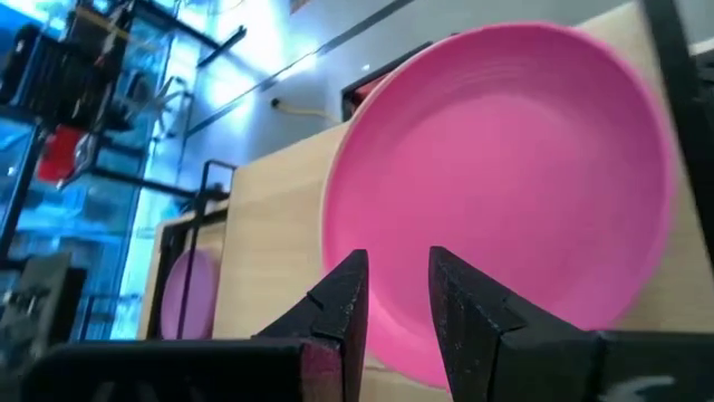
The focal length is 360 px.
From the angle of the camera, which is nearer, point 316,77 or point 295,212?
point 295,212

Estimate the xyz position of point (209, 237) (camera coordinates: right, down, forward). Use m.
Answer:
(-0.315, 0.074, 0.734)

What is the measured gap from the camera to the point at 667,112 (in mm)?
150

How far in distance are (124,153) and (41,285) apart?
2936 millimetres

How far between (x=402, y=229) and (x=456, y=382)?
0.17m

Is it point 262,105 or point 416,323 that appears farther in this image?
point 262,105

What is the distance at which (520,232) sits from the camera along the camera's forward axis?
0.20 metres

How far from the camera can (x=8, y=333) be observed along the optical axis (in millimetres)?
984

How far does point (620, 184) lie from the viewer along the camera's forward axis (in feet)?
0.53

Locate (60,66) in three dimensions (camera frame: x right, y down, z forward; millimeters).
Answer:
(-1662, -736, 1962)

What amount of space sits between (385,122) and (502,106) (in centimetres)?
7.9

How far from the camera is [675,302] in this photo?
0.503 feet

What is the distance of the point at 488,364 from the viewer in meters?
0.07

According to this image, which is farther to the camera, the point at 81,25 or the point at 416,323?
the point at 81,25

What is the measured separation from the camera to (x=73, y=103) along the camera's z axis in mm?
1973

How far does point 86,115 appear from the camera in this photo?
204.7 cm

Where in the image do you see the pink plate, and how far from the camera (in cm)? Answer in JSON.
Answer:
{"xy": [503, 178], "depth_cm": 21.3}

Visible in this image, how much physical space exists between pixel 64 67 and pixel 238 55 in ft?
4.06
